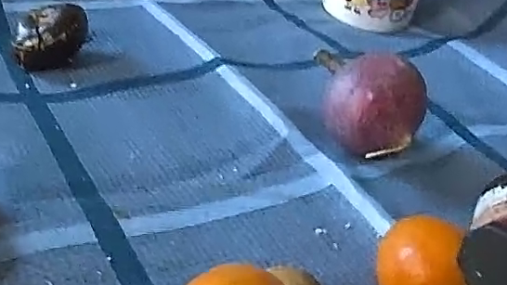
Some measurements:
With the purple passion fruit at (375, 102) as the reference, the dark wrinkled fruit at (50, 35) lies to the left in the picture.
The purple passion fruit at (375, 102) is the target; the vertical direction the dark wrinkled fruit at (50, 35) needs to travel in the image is down.
